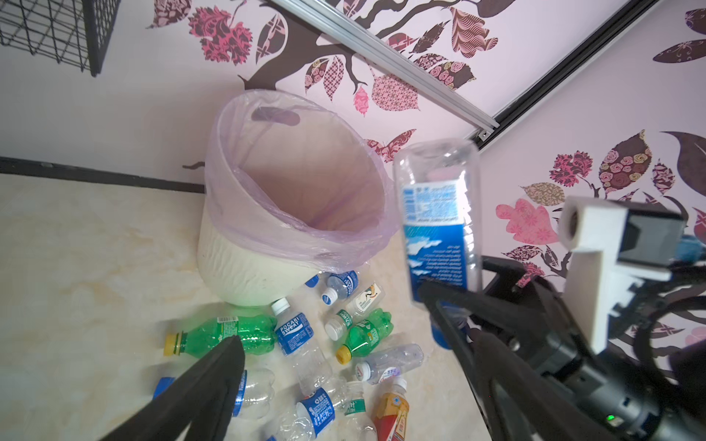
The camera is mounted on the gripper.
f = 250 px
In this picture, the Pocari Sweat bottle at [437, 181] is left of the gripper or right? Right.
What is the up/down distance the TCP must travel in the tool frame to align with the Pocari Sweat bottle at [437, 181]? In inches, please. 1.3 inches up.
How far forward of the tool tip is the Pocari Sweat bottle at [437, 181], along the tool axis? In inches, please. 3.4 inches.
